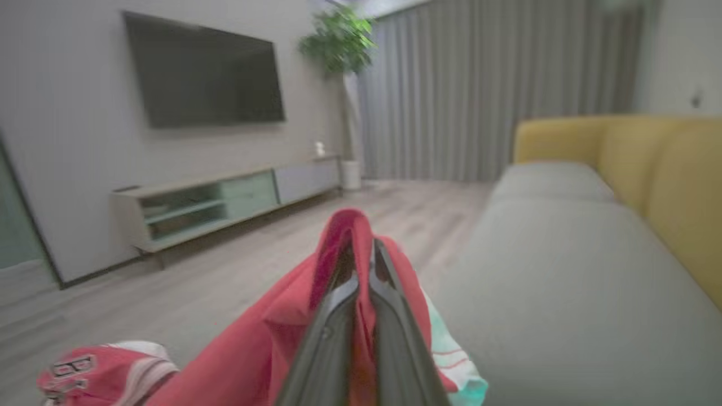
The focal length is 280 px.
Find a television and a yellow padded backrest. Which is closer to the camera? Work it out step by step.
Television: pixel (206, 74), depth ≈ 208.5 cm
Yellow padded backrest: pixel (635, 137), depth ≈ 130.7 cm
Comparison: 130.7 < 208.5
Closer to the camera: yellow padded backrest
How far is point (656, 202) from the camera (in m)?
0.986
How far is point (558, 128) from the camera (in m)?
2.141
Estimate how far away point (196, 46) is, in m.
1.996
